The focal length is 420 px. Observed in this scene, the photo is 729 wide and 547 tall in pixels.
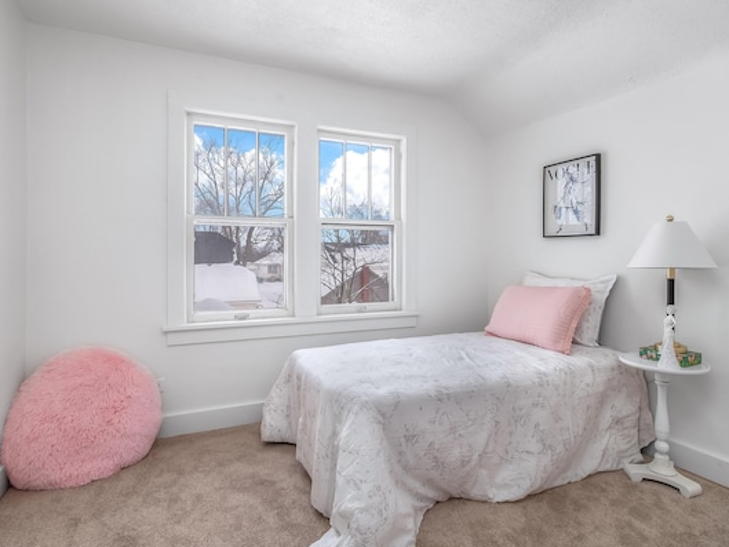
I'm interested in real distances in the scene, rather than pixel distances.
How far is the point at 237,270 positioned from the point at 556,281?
2272 millimetres

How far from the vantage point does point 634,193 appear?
2555 millimetres

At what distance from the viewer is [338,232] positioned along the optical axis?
10.8 feet

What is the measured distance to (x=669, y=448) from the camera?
7.27ft

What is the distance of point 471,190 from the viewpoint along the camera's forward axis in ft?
12.0

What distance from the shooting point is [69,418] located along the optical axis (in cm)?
220

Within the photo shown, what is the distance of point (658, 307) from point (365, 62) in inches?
95.5

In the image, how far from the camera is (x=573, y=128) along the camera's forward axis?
2952 millimetres

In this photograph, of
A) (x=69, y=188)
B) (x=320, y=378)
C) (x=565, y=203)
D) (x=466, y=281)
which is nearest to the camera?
(x=320, y=378)

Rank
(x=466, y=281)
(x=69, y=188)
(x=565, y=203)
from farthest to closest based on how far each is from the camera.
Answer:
1. (x=466, y=281)
2. (x=565, y=203)
3. (x=69, y=188)

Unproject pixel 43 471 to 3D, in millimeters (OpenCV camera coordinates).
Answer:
(-1576, 975, 2086)

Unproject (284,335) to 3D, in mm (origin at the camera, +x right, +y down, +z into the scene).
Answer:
(-574, 446, 3023)

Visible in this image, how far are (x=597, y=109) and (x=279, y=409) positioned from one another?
2.86m

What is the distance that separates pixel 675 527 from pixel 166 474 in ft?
7.96

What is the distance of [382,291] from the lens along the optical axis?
11.4ft

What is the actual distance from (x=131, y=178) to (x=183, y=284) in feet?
2.38

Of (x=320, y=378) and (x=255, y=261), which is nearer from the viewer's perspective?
(x=320, y=378)

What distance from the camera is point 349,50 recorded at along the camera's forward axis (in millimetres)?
2717

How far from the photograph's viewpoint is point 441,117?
11.6 ft

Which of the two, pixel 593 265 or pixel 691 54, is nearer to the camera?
pixel 691 54

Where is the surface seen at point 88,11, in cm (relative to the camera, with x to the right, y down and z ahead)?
(-151, -143, 234)

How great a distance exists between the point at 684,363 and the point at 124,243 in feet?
10.5

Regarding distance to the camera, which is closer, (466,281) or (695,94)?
(695,94)
